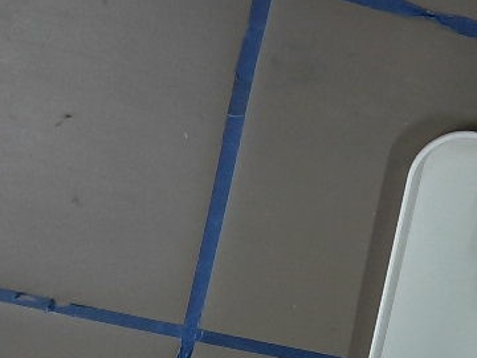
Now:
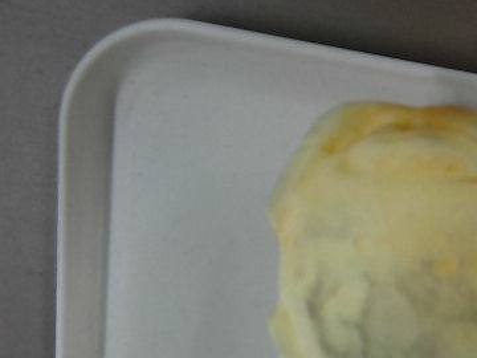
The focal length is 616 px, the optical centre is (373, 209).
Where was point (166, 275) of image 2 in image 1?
[438, 246]
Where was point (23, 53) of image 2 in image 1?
[381, 144]
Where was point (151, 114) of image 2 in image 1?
[442, 171]
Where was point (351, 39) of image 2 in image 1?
out of view
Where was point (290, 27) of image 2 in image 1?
out of view
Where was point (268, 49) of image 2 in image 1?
out of view
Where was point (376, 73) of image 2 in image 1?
out of view
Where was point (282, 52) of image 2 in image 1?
out of view
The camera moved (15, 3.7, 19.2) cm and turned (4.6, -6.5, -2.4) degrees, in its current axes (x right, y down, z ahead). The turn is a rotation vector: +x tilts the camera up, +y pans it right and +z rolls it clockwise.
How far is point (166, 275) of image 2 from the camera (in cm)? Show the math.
In image 1: (438, 246)
Lens distortion: small
With the camera's turn undone = (438, 246) rotated by (-4.6, 6.5, 2.4) degrees = (508, 301)
Disparity in x = 508 - 166 = 342 px
Pixels from centre = 508 - 373 = 135 px
Depth = (focal length × move right - pixels from centre × move ahead) / disparity = (616 × 15 - 135 × 19.2) / 342 = (9240 - 2592) / 342 = 6648 / 342 = 19.4 cm
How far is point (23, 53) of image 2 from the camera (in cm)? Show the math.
In image 1: (381, 144)
Lens distortion: small
With the camera's turn undone = (381, 144) rotated by (-4.6, 6.5, 2.4) degrees = (453, 195)
Disparity in x = 453 - 23 = 430 px
Pixels from centre = 453 - 373 = 80 px
Depth = (focal length × move right - pixels from centre × move ahead) / disparity = (616 × 15 - 80 × 19.2) / 430 = (9240 - 1536) / 430 = 7704 / 430 = 17.9 cm
